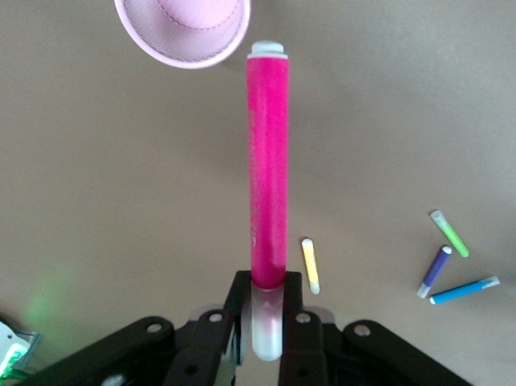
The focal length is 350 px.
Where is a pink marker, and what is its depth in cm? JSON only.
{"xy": [267, 62], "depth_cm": 11.8}
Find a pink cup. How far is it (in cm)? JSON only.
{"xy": [183, 4], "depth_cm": 31.6}
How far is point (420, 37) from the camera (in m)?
0.367
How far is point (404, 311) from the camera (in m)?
0.694
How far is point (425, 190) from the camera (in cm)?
50.2
